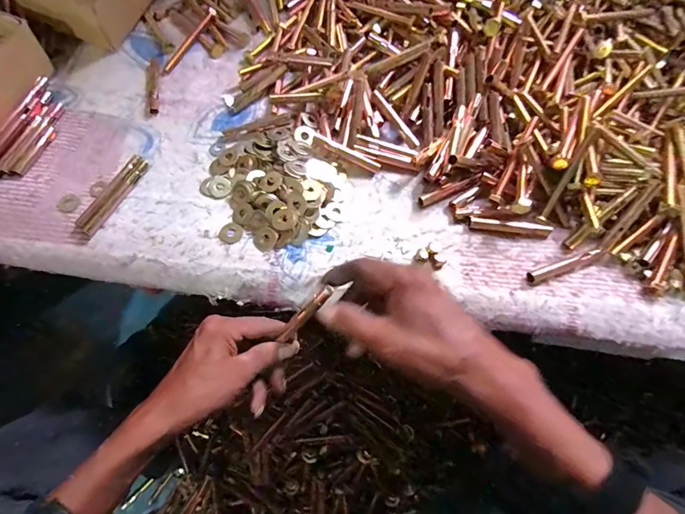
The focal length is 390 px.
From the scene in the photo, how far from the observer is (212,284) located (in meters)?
0.397

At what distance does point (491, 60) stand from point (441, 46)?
0.226 ft

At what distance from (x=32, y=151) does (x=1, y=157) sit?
30 millimetres

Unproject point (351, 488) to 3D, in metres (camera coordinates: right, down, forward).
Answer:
(0.012, 0.361, 0.609)

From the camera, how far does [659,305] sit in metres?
0.410

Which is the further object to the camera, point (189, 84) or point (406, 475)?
point (406, 475)

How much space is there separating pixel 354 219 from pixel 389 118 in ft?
0.457

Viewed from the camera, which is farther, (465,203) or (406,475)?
(406,475)

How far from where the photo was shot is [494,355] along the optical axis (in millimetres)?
275

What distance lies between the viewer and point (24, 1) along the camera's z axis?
45.1 centimetres

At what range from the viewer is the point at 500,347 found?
11.12 inches

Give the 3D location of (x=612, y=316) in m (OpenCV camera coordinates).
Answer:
(0.262, 0.058, 0.402)

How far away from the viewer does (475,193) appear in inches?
17.75

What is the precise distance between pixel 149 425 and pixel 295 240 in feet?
0.710

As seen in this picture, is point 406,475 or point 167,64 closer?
point 167,64

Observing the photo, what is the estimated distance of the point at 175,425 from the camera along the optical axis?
0.294 metres

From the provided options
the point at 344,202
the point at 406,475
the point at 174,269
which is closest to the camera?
the point at 174,269

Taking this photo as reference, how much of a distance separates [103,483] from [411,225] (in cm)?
36.3

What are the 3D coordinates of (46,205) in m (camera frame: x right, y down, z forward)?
(-0.325, -0.057, 0.399)

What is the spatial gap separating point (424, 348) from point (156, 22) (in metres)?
0.551

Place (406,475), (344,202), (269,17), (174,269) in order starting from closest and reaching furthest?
(174,269)
(344,202)
(269,17)
(406,475)

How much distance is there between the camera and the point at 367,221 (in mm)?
436

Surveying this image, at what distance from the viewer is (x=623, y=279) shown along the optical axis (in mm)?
424
